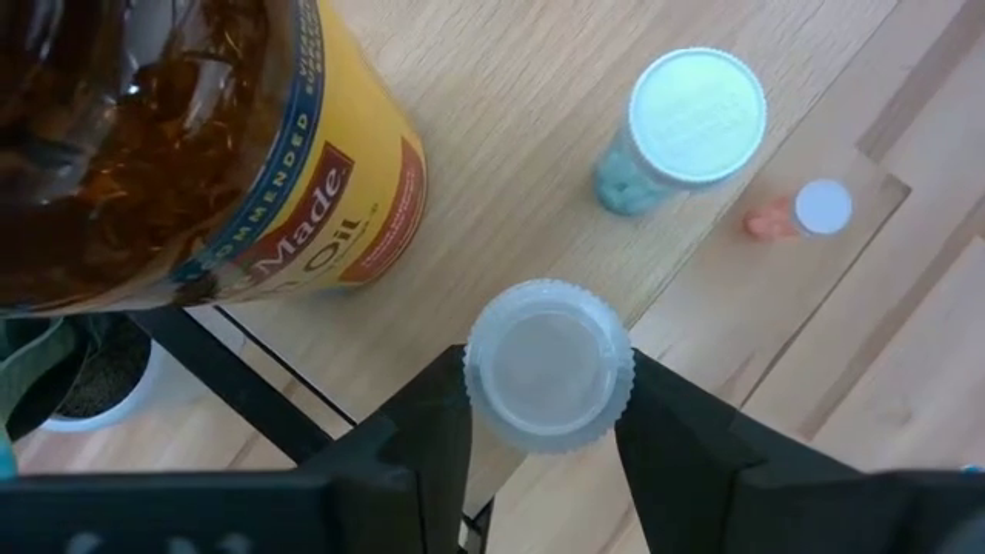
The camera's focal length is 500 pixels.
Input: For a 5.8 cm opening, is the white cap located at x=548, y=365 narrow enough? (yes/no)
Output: Yes
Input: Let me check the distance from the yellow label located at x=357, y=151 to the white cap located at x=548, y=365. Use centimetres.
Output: Roughly 5.3 cm.
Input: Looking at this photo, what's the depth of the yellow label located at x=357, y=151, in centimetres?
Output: About 9.3 cm.
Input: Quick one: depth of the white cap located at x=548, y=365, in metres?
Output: The white cap located at x=548, y=365 sits about 0.087 m away.
